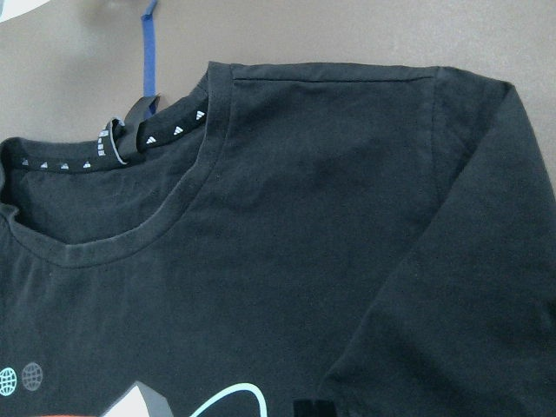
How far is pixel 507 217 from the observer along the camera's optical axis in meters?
0.199

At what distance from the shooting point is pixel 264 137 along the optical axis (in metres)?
0.257

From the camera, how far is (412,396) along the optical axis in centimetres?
18.9

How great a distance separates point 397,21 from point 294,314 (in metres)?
0.194

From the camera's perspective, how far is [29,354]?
27.0 centimetres

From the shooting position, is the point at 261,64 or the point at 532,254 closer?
the point at 532,254

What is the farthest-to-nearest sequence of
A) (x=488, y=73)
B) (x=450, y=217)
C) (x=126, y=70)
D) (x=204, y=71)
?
(x=126, y=70) > (x=204, y=71) > (x=488, y=73) > (x=450, y=217)

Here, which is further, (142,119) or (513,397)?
(142,119)

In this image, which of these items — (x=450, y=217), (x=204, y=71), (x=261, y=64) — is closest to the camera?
(x=450, y=217)

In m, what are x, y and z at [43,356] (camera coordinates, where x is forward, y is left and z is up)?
(0.266, 0.156, -0.099)

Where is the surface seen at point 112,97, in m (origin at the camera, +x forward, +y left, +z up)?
(0.311, 0.129, 0.085)

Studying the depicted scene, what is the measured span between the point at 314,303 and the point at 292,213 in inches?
2.14

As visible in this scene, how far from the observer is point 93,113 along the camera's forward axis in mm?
313

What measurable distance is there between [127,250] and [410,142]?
0.620ft

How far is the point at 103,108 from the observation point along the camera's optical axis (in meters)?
0.311

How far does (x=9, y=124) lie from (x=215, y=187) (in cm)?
21.0

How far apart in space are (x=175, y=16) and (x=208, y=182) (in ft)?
0.479

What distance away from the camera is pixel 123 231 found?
27.0cm

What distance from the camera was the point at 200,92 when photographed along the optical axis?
11.02 inches

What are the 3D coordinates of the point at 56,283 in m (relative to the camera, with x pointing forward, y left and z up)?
(0.275, 0.152, -0.052)

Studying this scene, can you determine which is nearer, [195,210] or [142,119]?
[195,210]

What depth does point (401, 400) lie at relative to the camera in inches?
7.48

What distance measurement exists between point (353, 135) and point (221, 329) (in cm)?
13.7
